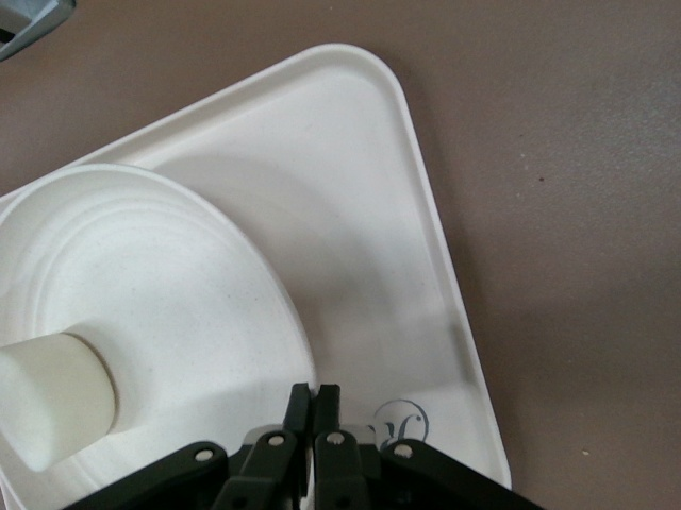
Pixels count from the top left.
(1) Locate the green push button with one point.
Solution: This photo doesn't show any green push button.
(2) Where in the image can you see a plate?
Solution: (160, 276)
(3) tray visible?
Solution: Yes.
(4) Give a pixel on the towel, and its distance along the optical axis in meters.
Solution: I don't see any towel in this image.
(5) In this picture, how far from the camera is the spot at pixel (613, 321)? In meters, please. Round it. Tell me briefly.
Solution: The camera is 0.16 m from the spot at pixel (613, 321).
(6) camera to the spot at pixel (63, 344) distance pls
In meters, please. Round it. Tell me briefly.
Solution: Looks like 0.19 m.
